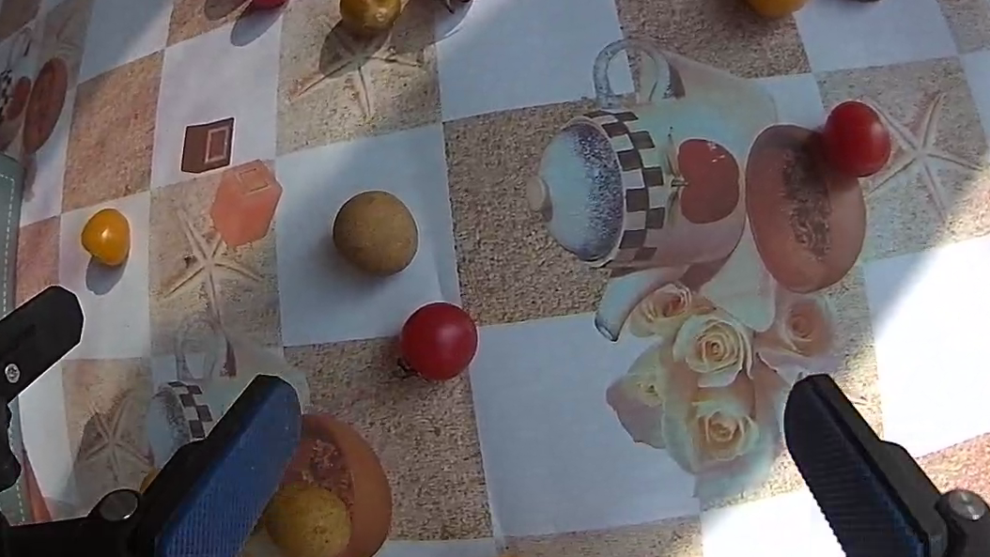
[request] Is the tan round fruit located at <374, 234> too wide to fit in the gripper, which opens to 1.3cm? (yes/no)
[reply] Yes.
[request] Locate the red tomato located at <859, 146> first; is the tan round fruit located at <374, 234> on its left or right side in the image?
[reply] Left.
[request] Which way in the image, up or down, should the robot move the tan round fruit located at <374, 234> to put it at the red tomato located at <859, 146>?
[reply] Up.
